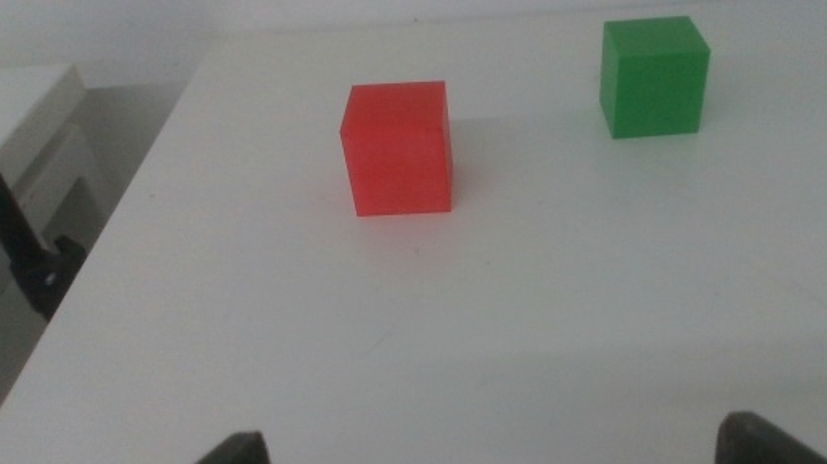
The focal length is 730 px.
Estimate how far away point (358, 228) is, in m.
0.375
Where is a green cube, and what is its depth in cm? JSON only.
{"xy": [654, 48], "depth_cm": 39.8}
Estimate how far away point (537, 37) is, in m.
0.552
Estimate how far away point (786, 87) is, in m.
0.462
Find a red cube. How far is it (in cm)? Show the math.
Location: (397, 143)
Opposite edges: (392, 83), (400, 211)
Apparent span = √((400 − 392)² + (211 − 83)²) = 128 px
True span ≈ 6.7 cm
Depth = focal length × true span / apparent span = 730 × 6.7 / 128 = 38.2 cm
